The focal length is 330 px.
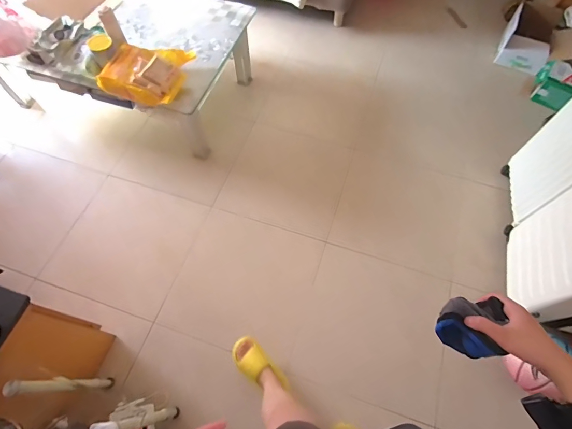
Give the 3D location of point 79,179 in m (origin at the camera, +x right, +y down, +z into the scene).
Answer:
(-1.051, -0.180, 1.674)

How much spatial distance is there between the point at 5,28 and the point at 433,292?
2.13m

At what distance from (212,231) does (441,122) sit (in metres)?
1.38

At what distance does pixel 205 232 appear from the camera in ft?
5.23

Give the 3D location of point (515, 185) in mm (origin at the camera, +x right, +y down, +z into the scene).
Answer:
(1105, -141, 1586)

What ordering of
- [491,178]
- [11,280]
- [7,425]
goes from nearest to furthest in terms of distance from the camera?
[7,425] → [11,280] → [491,178]

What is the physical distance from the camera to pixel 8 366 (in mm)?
832

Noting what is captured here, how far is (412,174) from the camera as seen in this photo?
179.0cm

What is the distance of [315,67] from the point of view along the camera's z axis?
6.900 feet

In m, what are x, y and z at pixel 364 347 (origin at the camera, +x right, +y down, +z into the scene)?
(0.318, 0.539, 1.336)

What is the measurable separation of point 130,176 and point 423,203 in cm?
153.9

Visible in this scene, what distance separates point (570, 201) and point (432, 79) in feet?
3.72

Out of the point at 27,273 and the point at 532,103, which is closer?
the point at 27,273

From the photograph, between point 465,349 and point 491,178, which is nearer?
point 465,349

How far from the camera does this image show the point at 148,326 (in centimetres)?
134.4

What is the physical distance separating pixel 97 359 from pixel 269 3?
210.5cm

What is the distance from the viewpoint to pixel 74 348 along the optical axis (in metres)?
1.02

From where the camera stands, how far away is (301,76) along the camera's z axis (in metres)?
2.06

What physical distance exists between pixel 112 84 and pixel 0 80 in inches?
35.86

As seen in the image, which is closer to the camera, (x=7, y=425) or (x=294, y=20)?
(x=7, y=425)

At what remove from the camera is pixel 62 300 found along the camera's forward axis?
1359 mm

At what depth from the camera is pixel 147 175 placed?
5.668 ft

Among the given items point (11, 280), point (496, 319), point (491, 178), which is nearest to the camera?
point (496, 319)
